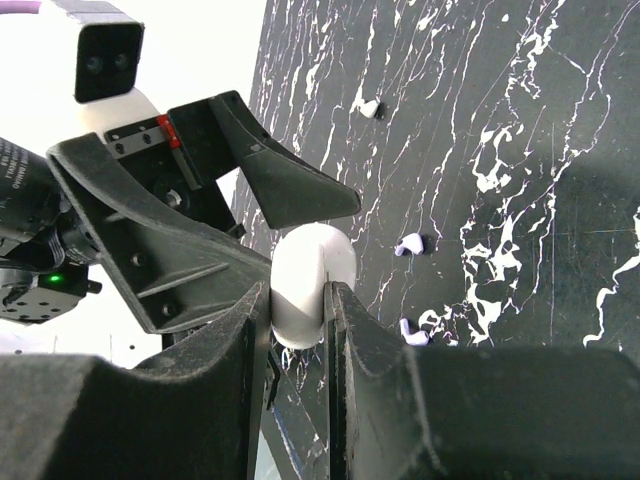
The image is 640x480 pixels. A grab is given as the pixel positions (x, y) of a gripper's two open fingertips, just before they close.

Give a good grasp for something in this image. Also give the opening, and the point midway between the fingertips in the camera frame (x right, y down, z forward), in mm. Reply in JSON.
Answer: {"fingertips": [[373, 93], [375, 127]], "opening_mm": 34, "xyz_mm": [50, -123, 362]}

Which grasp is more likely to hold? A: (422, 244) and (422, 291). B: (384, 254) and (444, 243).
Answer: B

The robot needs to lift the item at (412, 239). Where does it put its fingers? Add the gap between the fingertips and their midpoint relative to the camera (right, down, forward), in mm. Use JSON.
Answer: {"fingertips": [[410, 222], [411, 266]], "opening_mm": 35, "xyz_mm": [71, 0, 308]}

